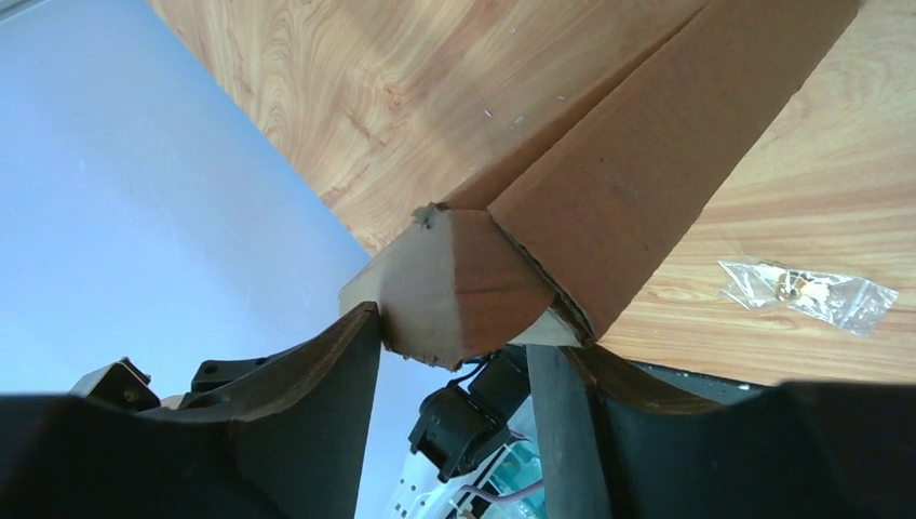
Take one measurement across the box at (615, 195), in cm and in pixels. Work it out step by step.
Real size ≈ 15.5 cm
Endpoints: (399, 352), (841, 33)
Size in pixels = √((841 - 399)² + (352 - 33)²) = 545 px
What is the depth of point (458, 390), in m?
0.535
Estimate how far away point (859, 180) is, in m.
0.161
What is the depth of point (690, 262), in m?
0.248
